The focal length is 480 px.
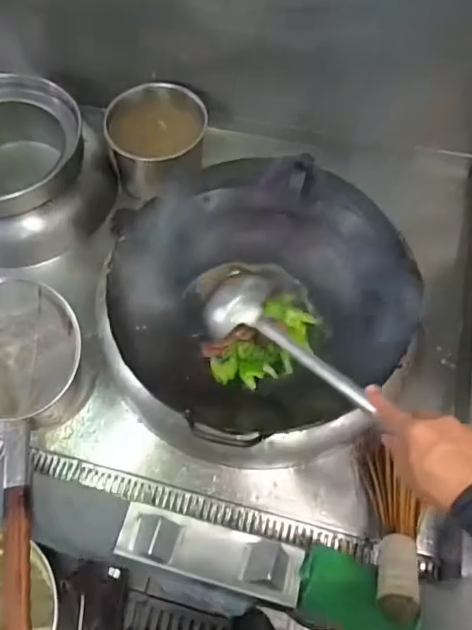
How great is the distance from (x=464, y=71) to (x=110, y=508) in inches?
40.48

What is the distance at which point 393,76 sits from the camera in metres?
1.113

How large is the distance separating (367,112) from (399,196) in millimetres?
195

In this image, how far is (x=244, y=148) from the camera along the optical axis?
1.211 meters

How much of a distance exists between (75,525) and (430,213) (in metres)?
0.934

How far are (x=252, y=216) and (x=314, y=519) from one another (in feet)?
1.684

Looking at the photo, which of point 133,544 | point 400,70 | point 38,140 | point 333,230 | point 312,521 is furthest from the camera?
point 400,70

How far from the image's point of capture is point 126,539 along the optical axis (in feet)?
2.043

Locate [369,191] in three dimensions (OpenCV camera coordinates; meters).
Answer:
(0.296, -0.268, 1.202)

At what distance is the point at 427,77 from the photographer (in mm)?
1081

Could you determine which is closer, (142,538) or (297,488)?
(142,538)

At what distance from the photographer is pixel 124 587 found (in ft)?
4.022

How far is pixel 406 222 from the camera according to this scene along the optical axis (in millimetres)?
1144

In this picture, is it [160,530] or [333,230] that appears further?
[333,230]

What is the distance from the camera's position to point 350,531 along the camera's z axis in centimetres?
71.8

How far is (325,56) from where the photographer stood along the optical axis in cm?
113.9

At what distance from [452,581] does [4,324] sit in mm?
793

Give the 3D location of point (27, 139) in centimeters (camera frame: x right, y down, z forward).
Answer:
(-41.7, -33.8, 97.9)

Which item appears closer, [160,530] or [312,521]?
[160,530]

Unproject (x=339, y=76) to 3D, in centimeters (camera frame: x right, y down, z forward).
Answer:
(20.9, -49.4, 115.2)

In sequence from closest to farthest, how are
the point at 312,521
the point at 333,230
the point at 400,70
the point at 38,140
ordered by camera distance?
1. the point at 312,521
2. the point at 333,230
3. the point at 38,140
4. the point at 400,70

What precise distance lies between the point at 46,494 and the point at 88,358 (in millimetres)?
252

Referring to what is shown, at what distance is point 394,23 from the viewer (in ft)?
3.521
